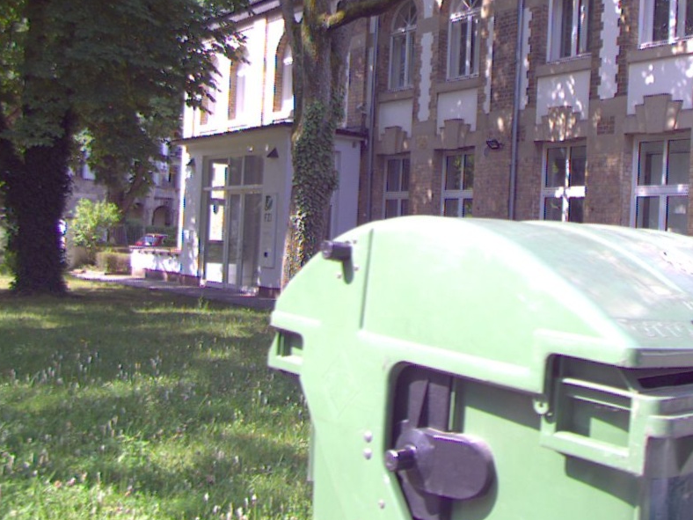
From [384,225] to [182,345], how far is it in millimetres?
10553

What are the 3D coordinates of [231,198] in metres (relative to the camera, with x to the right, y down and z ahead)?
(-3.06, -1.61, 23.66)

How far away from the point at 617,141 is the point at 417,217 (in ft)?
19.8

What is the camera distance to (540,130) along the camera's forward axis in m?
16.4

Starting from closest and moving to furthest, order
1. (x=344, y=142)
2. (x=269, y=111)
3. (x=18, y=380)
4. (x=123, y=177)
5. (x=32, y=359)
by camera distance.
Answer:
1. (x=18, y=380)
2. (x=32, y=359)
3. (x=344, y=142)
4. (x=123, y=177)
5. (x=269, y=111)

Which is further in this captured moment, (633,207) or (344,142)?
(633,207)

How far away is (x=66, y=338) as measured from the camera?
36.3ft

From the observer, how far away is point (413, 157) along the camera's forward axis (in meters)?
19.7

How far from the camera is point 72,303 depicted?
646 inches

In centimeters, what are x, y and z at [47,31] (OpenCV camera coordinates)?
(-546, -404, 1628)

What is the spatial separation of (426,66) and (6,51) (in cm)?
882

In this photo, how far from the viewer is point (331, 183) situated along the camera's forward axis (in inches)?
476

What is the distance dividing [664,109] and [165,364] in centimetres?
938

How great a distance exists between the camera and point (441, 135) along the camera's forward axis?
18953 millimetres

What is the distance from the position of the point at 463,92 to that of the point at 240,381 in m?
12.1

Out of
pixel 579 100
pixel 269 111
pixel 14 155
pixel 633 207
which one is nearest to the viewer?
pixel 14 155

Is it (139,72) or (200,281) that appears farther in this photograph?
(200,281)

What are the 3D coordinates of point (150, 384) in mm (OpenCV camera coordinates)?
(-1731, 1063, 7933)

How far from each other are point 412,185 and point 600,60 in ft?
19.8

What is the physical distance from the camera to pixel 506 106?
680 inches

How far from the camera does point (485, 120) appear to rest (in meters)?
17.8

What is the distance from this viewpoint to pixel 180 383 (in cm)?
786

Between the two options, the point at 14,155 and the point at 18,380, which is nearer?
the point at 18,380
